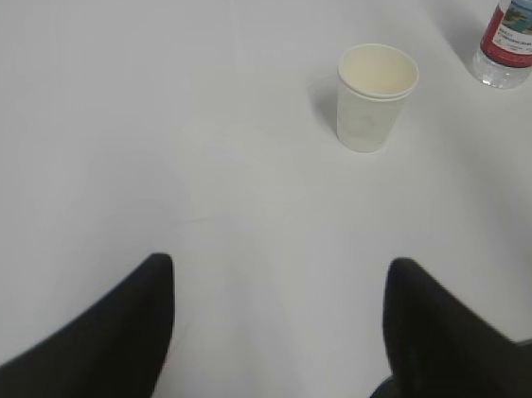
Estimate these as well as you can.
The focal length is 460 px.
> For lining up with the bottle label, which lateral direction is correct for the gripper?
right
> which way sideways does the cup need to go in the picture to line up with the gripper?
left
